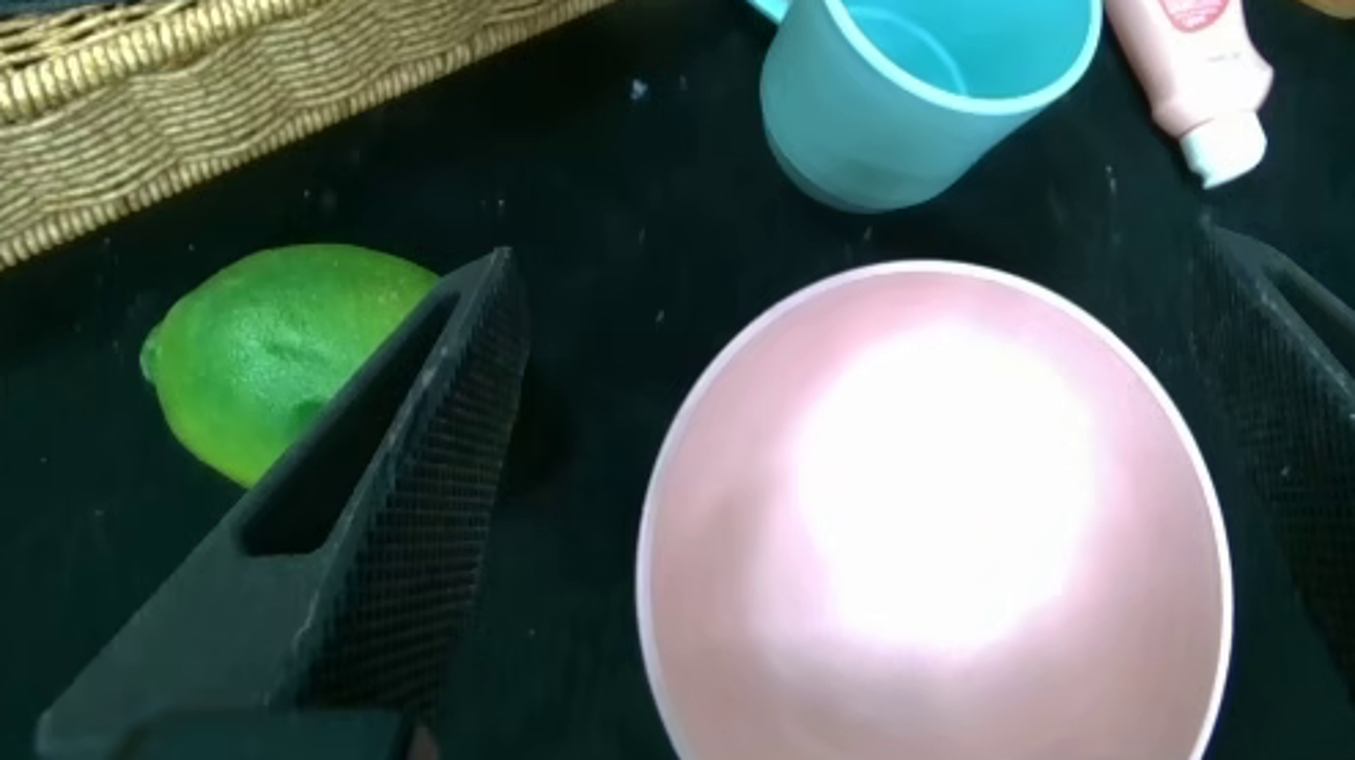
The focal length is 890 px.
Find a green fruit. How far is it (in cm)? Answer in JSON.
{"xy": [278, 355], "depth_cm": 19.6}
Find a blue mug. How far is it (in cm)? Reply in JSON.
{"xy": [922, 26], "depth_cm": 29.8}
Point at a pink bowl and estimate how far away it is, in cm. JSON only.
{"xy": [936, 533], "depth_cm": 27.3}
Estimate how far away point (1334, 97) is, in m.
0.377
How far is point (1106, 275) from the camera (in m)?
0.326
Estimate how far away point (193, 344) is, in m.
0.195
